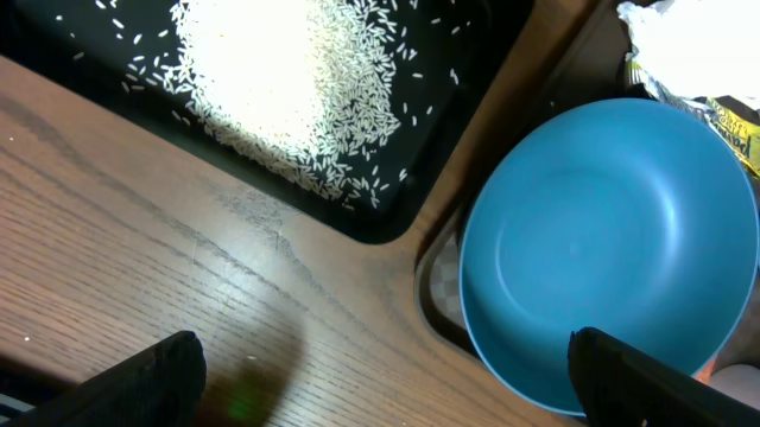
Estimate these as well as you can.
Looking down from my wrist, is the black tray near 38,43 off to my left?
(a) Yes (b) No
a
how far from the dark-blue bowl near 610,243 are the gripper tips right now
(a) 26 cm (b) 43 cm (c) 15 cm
a
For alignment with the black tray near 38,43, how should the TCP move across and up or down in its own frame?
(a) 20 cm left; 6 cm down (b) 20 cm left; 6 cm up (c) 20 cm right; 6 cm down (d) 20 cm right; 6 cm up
b
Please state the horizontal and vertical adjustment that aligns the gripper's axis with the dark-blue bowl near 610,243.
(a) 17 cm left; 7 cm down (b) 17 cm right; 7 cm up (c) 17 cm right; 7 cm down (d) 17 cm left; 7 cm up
c
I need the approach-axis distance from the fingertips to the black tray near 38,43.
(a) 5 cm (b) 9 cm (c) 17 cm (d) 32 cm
c
